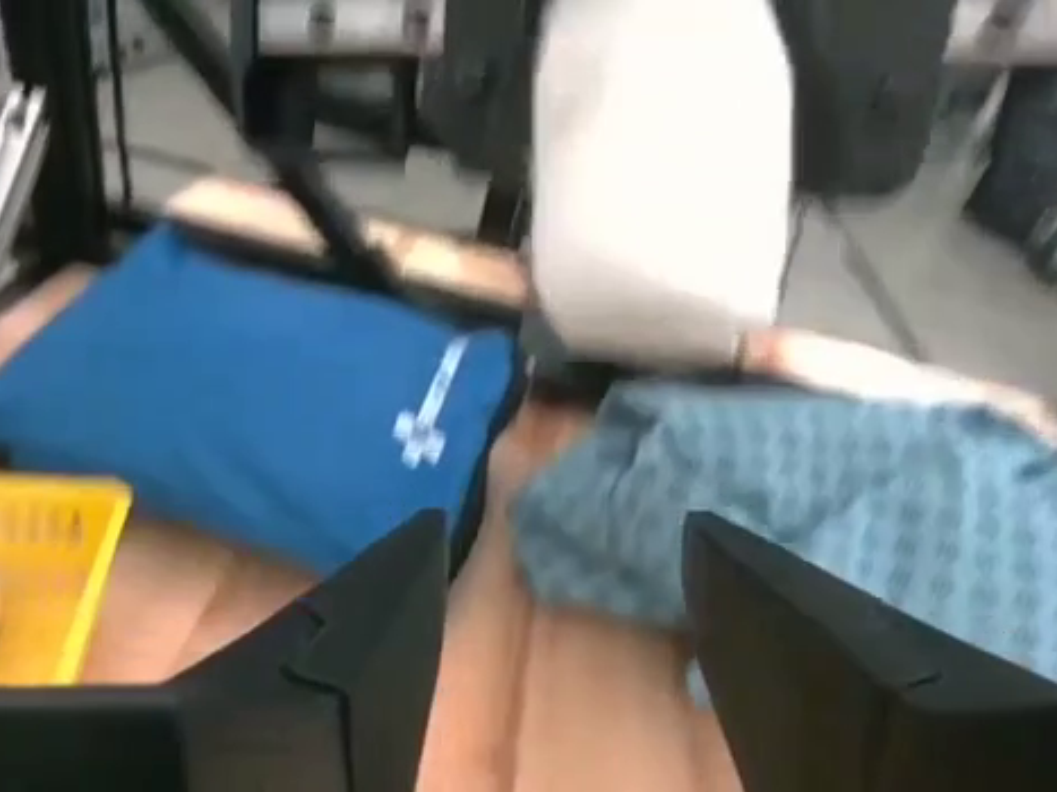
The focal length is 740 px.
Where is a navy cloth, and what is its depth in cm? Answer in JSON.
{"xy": [225, 383], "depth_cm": 32.0}
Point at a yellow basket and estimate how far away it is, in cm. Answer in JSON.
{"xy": [19, 530], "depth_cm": 26.7}
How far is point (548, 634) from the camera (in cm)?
33.2
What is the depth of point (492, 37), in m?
0.14
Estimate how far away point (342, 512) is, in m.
0.30
